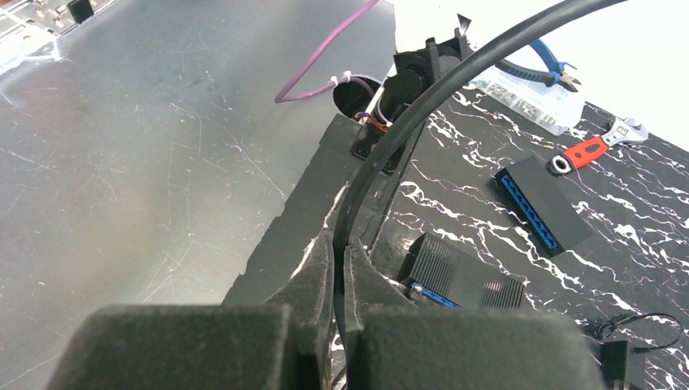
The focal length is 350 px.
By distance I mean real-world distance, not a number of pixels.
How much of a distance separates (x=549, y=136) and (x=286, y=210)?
0.471m

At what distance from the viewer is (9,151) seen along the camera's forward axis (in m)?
0.394

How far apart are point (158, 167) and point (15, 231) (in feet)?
0.488

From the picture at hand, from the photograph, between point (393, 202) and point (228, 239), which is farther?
point (393, 202)

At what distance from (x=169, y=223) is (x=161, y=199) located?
3.3 cm

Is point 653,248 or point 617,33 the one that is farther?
point 617,33

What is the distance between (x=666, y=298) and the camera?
500mm

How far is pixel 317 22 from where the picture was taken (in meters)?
0.605

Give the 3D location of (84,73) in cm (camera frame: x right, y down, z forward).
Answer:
(-34.4, -16.5, 46.0)

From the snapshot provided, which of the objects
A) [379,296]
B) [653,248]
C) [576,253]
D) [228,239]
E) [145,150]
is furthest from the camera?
[653,248]

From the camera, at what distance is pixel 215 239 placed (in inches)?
15.72

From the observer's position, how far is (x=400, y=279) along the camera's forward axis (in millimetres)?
426

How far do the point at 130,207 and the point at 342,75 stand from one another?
355 mm

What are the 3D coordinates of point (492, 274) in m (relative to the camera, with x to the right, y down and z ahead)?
(0.180, 0.092, 0.427)

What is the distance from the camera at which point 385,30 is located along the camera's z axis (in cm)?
63.4

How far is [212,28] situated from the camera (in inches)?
21.48

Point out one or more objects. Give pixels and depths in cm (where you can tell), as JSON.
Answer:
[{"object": "black cable", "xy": [423, 106]}, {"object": "switch", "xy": [459, 271], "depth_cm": 42.0}]

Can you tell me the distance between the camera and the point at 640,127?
25.56 inches
